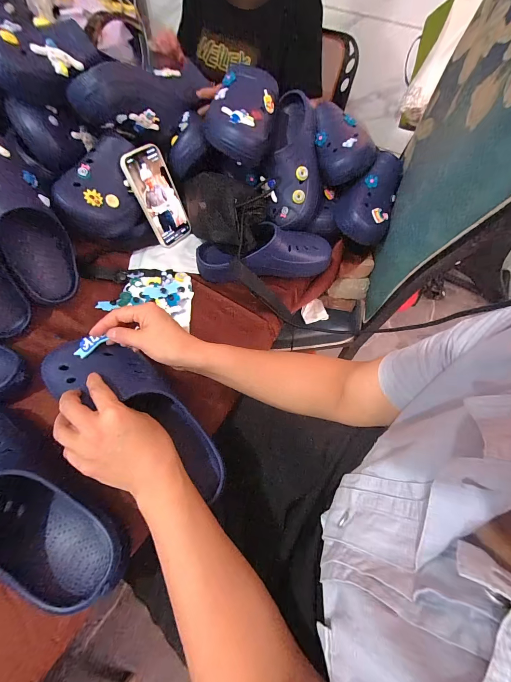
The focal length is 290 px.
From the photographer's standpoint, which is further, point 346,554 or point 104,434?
point 104,434

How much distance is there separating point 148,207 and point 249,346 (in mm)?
320

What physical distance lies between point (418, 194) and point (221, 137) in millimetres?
382

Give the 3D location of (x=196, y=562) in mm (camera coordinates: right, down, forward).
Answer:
(-53, 200, 263)

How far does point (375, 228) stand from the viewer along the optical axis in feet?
1.94

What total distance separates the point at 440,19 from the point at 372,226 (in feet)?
2.57

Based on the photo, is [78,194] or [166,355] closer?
[166,355]

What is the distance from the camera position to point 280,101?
1.897 ft

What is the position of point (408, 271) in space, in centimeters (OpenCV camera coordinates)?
(29.7, -13.5, 56.5)

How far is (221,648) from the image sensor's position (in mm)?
240

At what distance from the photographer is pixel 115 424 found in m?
0.29

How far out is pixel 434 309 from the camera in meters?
1.40

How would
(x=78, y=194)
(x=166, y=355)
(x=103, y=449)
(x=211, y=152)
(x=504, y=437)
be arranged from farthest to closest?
(x=211, y=152), (x=78, y=194), (x=166, y=355), (x=103, y=449), (x=504, y=437)

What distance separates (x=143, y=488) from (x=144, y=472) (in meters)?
0.02

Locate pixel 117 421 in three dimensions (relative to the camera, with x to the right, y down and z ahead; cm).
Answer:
(-13.9, 8.2, 29.4)

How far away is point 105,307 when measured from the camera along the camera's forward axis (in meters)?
0.50

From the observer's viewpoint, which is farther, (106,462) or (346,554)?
(106,462)

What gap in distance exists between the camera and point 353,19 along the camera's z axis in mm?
1163

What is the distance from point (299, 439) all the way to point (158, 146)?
1.860ft

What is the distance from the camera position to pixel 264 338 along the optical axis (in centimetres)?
51.0

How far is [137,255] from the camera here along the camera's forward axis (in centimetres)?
56.6

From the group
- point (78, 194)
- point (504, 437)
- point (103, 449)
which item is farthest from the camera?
point (78, 194)

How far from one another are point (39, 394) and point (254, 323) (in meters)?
0.34
